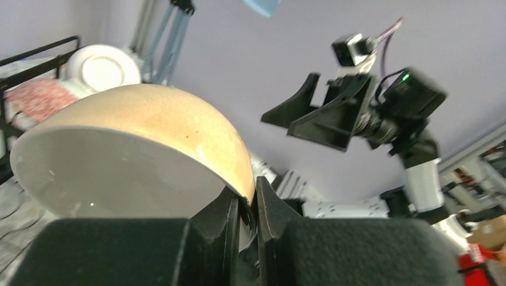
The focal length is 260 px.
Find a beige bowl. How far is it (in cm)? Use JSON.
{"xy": [138, 154], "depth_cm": 17.0}
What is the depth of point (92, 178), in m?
0.16
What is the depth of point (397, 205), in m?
0.57
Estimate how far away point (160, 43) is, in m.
0.72
